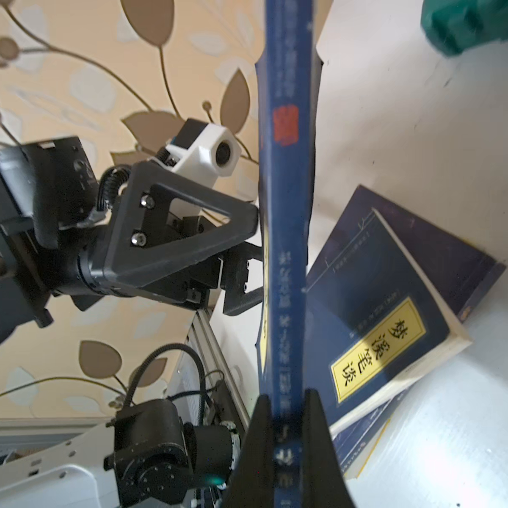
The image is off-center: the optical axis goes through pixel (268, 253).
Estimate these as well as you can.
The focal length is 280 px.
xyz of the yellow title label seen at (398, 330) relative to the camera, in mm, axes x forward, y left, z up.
(199, -83, -53)
